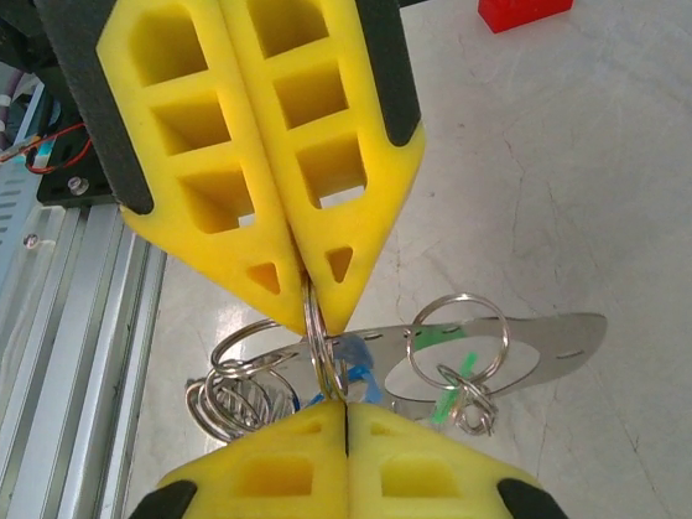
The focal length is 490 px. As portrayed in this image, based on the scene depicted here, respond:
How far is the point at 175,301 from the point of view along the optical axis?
30.0 cm

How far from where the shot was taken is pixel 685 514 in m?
0.217

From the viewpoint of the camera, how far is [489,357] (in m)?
0.260

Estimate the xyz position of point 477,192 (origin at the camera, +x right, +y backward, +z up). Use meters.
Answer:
(0.083, -0.307, 0.042)

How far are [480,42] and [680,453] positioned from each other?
296 mm

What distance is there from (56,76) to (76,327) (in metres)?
0.174

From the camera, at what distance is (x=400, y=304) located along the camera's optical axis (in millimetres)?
280

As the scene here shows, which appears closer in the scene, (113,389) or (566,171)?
(113,389)

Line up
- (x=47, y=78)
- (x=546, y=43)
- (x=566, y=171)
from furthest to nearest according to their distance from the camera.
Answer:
(x=546, y=43), (x=47, y=78), (x=566, y=171)

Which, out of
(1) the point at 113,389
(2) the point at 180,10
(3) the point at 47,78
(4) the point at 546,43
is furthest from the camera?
(4) the point at 546,43

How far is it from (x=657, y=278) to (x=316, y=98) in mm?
259

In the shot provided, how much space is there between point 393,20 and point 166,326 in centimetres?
26.0

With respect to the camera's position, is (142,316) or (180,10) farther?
(142,316)

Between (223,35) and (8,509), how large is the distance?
29.7cm

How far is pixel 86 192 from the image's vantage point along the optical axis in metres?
0.337

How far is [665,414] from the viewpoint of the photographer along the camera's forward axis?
0.235 metres

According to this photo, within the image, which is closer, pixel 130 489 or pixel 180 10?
pixel 180 10

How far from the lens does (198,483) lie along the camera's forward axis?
64mm

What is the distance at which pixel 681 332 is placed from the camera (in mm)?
252

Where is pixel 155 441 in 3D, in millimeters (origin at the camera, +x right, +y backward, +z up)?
(-103, -262, -98)

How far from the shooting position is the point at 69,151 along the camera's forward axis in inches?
14.00

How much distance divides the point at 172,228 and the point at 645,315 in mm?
261

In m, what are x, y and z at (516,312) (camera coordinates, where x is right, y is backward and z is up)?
(0.093, -0.268, -0.029)
